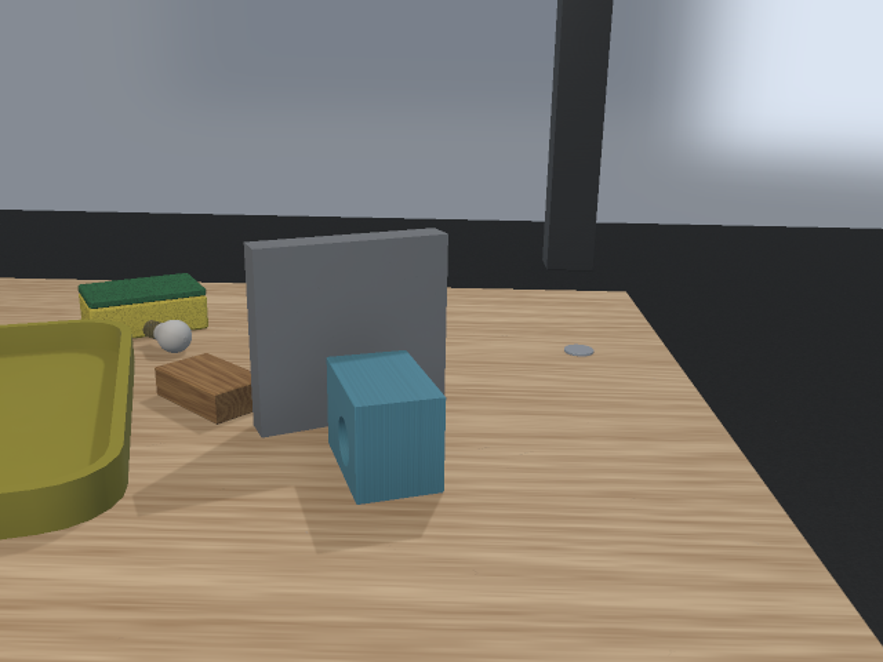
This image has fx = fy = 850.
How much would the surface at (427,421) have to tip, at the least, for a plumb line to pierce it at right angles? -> about 90 degrees
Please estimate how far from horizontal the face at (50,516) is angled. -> about 90 degrees
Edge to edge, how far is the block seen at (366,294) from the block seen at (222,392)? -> about 15 millimetres
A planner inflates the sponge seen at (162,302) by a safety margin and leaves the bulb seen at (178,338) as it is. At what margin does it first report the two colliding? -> about 14 millimetres
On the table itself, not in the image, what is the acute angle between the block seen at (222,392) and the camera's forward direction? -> about 49 degrees
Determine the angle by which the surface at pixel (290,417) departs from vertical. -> about 0 degrees
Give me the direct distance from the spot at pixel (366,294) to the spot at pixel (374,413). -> about 108 millimetres
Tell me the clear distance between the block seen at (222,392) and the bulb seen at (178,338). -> about 55 millimetres
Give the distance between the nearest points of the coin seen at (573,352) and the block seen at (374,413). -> about 192 millimetres
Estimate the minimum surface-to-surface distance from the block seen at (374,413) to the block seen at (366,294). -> about 23 millimetres
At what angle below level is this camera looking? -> about 18 degrees
